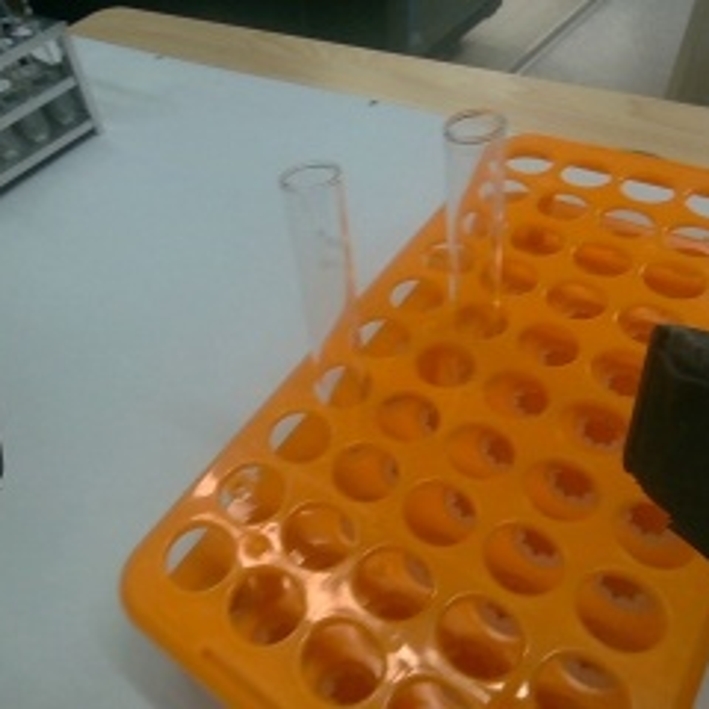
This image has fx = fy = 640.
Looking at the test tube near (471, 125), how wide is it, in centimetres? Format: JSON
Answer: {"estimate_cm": 1.6}
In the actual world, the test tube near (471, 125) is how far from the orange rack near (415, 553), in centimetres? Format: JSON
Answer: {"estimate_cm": 10.9}
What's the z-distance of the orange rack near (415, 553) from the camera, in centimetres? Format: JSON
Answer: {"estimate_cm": 15.9}
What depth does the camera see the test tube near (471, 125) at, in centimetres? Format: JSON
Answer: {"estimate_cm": 16.3}
